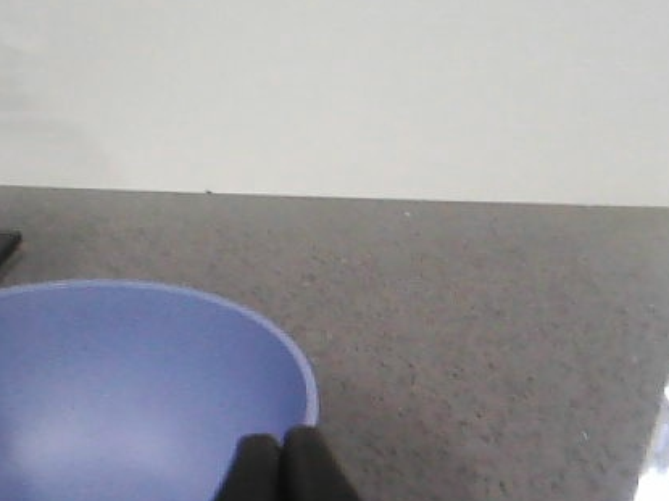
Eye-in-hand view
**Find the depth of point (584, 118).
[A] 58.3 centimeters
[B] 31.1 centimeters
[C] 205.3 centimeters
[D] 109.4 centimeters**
A

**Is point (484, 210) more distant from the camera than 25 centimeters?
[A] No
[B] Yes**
B

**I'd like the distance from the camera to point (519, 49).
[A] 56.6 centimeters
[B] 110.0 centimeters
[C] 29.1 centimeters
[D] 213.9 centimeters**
A

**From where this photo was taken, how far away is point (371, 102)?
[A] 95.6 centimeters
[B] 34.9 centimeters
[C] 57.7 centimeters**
C

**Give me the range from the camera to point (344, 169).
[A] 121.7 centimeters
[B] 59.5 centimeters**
B

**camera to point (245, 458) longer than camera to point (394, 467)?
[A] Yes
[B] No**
B

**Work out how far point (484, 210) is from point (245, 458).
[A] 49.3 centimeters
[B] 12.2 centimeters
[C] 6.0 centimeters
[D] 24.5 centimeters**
A

